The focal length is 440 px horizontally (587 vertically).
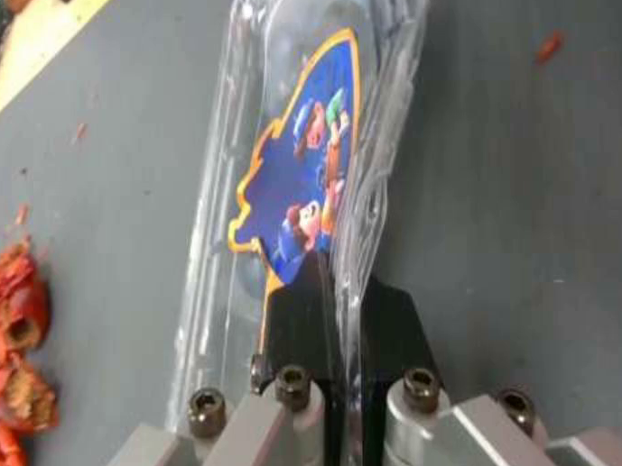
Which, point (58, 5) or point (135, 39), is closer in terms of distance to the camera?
point (135, 39)

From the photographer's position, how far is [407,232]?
15.5 centimetres

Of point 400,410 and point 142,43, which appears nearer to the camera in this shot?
point 400,410

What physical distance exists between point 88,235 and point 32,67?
308 millimetres

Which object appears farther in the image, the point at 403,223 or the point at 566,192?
the point at 403,223

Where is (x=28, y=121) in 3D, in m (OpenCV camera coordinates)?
(-0.296, -0.088, 0.447)

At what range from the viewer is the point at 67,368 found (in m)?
0.26

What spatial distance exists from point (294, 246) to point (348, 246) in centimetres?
2.9

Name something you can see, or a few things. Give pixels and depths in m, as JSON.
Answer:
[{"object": "blue cartoon sticker", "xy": [306, 178], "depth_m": 0.156}]

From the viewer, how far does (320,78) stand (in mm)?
161

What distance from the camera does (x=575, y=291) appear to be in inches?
4.75

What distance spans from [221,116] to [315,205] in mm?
111

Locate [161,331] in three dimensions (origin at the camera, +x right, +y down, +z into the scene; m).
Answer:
(-0.076, 0.037, 0.215)

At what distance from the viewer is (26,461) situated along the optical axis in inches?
9.79

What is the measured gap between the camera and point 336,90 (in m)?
0.15

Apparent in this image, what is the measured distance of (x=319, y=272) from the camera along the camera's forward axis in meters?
0.12

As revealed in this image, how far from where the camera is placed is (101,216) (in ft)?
0.94
